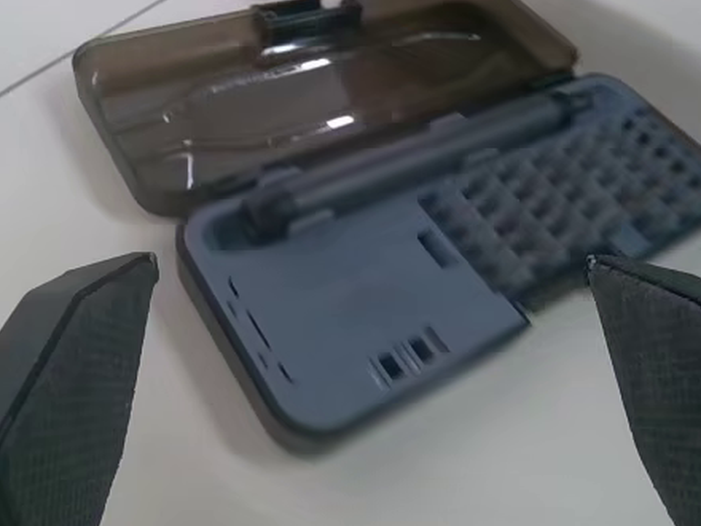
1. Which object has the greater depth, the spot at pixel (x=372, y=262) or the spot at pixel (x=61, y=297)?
the spot at pixel (x=372, y=262)
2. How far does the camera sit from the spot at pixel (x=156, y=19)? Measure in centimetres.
27.1 centimetres
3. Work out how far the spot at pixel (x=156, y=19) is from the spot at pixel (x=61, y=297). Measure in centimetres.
23.3 centimetres
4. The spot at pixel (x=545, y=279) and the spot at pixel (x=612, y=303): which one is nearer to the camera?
the spot at pixel (x=612, y=303)
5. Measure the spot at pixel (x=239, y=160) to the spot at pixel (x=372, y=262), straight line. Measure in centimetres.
6.4 centimetres
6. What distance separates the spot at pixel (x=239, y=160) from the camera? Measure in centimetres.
21.9 centimetres
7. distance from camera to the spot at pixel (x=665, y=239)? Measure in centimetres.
22.7 centimetres
